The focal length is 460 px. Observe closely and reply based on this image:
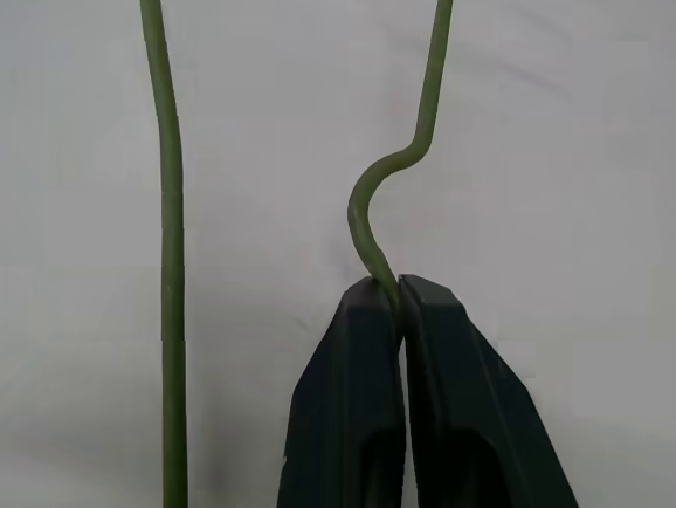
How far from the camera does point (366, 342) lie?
0.229ft

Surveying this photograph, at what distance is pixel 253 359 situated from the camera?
103 millimetres

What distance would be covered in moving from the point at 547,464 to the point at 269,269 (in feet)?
0.263

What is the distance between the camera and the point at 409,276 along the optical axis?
0.091m

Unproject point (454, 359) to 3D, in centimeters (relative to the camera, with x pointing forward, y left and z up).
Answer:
(6.8, -1.7, -1.6)

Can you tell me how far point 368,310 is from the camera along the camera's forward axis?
7.7 centimetres

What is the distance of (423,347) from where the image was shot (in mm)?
71

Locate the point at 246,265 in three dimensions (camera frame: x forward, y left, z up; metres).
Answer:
(0.118, 0.023, -0.003)

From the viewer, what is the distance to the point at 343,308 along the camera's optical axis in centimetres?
7.9

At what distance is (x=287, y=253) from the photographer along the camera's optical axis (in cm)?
12.6

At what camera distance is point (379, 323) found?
73mm

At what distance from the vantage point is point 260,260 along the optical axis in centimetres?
12.1

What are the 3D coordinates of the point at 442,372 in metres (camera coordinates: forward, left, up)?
(0.066, -0.015, -0.017)
